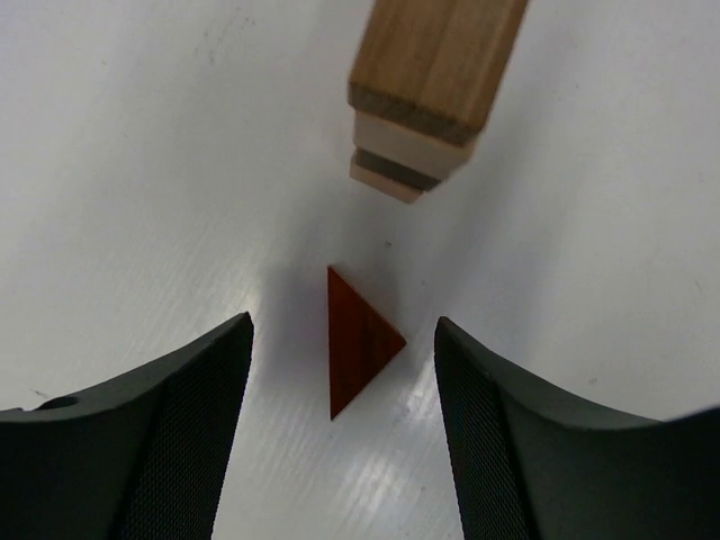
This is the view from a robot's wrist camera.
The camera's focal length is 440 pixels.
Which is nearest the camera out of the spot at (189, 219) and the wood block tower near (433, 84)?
Pretty sure it's the wood block tower near (433, 84).
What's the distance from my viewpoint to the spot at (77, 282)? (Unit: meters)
0.19 m from the camera.
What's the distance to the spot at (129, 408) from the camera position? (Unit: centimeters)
Roughly 7 cm from the viewpoint.
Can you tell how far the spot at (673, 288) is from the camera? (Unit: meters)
The spot at (673, 288) sits about 0.20 m away.
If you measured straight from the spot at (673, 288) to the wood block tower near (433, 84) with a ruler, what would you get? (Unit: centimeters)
Somewhere around 18 cm.
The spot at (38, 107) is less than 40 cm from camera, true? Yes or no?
yes
